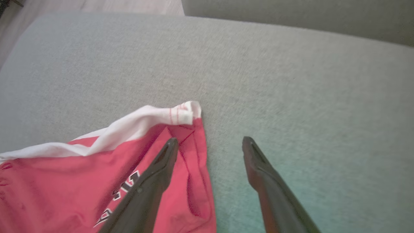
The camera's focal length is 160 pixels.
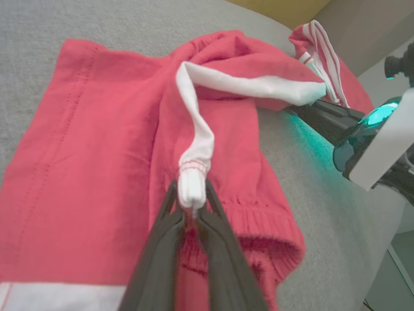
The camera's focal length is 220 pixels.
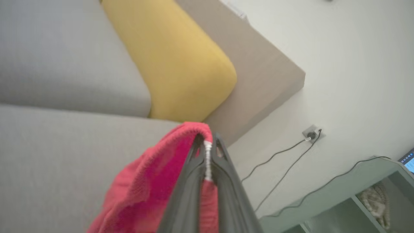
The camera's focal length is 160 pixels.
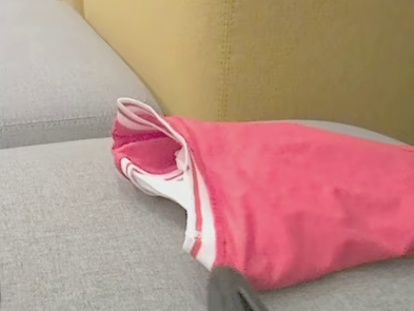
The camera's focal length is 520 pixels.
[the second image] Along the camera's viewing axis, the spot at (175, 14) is 0.24 meters out.
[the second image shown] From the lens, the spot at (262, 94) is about 0.16 meters away.
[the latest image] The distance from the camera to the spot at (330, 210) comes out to 0.30 meters.
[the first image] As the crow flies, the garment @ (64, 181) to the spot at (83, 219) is 0.05 meters.
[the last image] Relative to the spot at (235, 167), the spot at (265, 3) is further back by 0.29 meters.
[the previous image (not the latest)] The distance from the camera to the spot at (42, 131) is 0.25 meters.
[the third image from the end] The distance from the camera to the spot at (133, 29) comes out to 0.19 meters.
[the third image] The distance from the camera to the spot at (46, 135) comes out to 0.25 meters.
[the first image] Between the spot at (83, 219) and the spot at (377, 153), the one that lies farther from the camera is the spot at (83, 219).
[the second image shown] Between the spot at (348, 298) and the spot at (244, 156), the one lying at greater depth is the spot at (348, 298).
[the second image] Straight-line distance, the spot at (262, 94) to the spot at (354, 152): 0.10 meters.
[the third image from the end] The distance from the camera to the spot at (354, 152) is 0.20 meters.
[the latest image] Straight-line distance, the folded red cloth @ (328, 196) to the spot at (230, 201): 0.06 meters.
